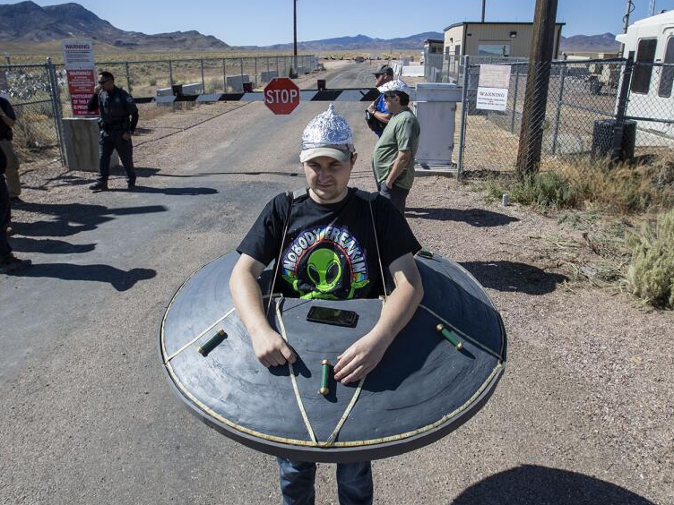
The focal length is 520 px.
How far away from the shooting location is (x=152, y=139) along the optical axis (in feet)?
44.6

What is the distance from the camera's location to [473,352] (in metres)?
1.98

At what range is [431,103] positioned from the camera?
947 centimetres

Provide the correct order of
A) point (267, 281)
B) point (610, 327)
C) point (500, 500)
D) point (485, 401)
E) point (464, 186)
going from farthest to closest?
point (464, 186)
point (610, 327)
point (500, 500)
point (267, 281)
point (485, 401)

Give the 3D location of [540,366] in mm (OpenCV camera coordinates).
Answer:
(1563, 864, 4044)

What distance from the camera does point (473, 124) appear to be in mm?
15566

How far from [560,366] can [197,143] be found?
36.4 feet

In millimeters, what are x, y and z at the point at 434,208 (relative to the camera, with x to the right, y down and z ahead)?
(1496, -699, 7903)

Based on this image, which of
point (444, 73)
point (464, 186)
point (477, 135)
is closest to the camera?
point (464, 186)

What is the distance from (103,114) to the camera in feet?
27.3

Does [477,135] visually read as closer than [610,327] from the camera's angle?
No

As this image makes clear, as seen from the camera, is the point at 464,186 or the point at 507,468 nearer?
the point at 507,468

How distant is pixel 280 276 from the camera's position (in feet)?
7.46

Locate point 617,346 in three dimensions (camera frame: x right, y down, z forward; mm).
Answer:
(2274, 752, 4258)

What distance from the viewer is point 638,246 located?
5.20 meters

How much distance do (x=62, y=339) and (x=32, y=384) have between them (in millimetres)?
620

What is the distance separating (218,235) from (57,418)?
354 centimetres

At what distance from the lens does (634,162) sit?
894cm

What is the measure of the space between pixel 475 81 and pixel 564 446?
19.2 m

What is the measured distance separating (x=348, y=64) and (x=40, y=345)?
2786 inches

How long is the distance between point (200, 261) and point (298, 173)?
4336 millimetres

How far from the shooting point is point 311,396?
178 centimetres

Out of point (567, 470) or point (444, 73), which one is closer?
point (567, 470)
